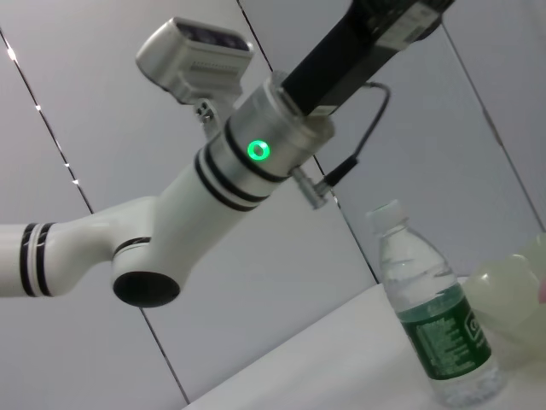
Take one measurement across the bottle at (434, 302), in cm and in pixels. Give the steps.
Physical size ~ 5.6 cm
Endpoints: (400, 320), (461, 289)
Size in the image = sqrt((461 - 400)**2 + (320 - 289)**2) = 68 px
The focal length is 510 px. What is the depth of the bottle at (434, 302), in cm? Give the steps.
Depth = focal length * physical size / size in the image = 510 * 5.6 / 68 = 42.0 cm
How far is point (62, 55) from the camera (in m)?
0.848
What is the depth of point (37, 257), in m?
0.440
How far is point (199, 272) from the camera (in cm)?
86.7
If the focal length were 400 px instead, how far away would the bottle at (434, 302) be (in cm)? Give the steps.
Depth = focal length * physical size / size in the image = 400 * 5.6 / 68 = 32.9 cm
